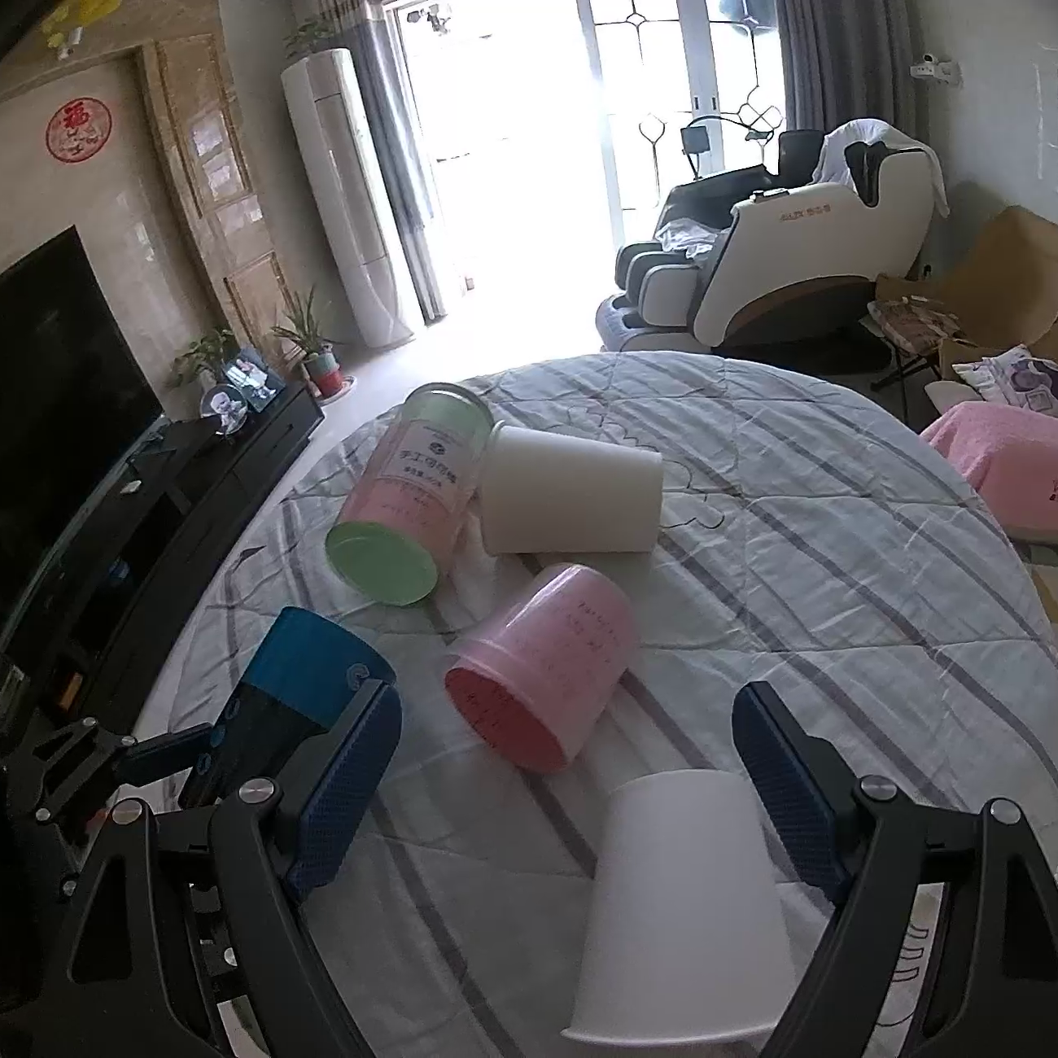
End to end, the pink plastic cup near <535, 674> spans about 82 mm.
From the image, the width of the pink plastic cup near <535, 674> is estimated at 53 mm.
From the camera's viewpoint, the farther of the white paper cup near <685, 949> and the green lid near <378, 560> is the green lid.
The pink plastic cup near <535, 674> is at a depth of 165 mm.
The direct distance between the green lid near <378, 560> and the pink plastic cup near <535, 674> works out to 118 mm.
